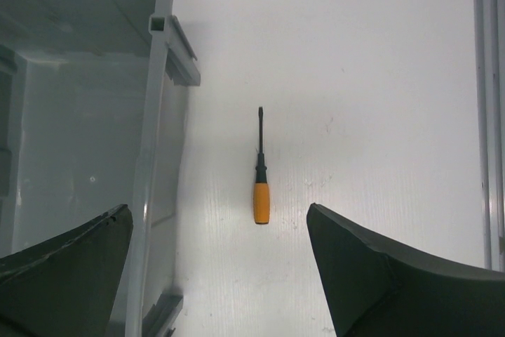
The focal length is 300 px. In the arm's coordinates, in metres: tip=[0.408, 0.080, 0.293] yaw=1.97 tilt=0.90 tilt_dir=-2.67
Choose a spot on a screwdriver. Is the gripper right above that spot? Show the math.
Screwdriver: at (260, 189)
Spot straight below the gripper: (241, 187)
Gap right in the picture: about 0.026 m
Gap up in the picture: about -0.003 m
Picture right, in the arm's axes = (cos(yaw), sin(yaw)) = (cos(1.97), sin(1.97)) = (-0.389, 0.921)
Picture up, in the arm's axes = (-sin(yaw), cos(yaw)) = (-0.921, -0.389)
Move = gap right * picture right + gap up * picture up = 0.026 * (-0.389, 0.921) + (-0.003) * (-0.921, -0.389) = (-0.007, 0.025) m
New position = tip + move = (0.408, 0.080) + (-0.007, 0.025) = (0.401, 0.105) m
Length of the move = sqrt((-0.007)^2 + 0.025^2) = 0.026 m
Lined up (within 0.02 m)? 0.026 >= 0.02, so no
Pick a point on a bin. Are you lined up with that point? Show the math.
Bin: at (59, 77)
Spot straight below the gripper: (241, 187)
Gap right in the picture: about -0.273 m
Gap up in the picture: about 0.166 m
Picture right, in the arm's axes = (cos(yaw), sin(yaw)) = (cos(1.97), sin(1.97)) = (-0.389, 0.921)
Picture up, in the arm's axes = (-sin(yaw), cos(yaw)) = (-0.921, -0.389)
Move = gap right * picture right + gap up * picture up = -0.273 * (-0.389, 0.921) + 0.166 * (-0.921, -0.389) = (-0.047, -0.316) m
New position = tip + move = (0.408, 0.080) + (-0.047, -0.316) = (0.361, -0.236) m
Length of the move = sqrt((-0.047)^2 + (-0.316)^2) = 0.319 m
Lined up (within 0.02 m)? 0.319 >= 0.02, so no
